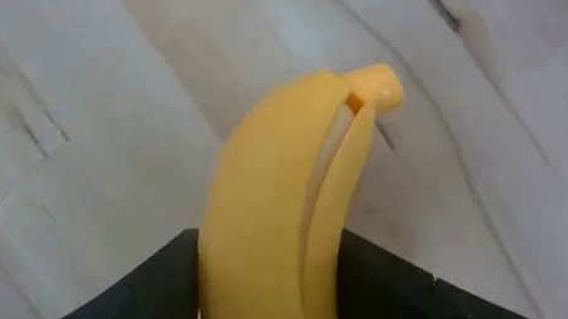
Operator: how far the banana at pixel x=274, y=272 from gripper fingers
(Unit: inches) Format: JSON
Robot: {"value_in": 1.1}
